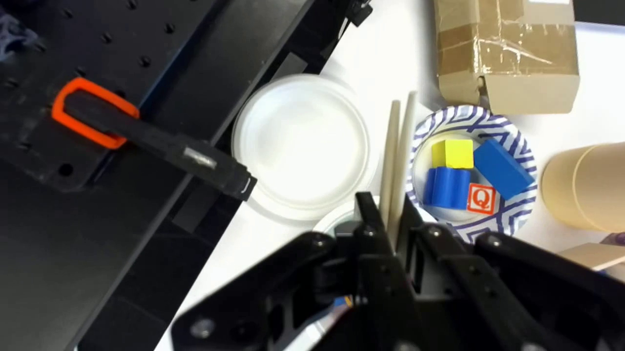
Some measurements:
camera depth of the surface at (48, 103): 20.2 cm.
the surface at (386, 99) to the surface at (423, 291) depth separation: 27.3 cm.
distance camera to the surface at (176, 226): 107.9 cm.
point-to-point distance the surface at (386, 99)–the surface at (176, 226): 87.7 cm.
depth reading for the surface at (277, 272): 10.3 cm.
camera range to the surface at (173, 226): 107.8 cm.
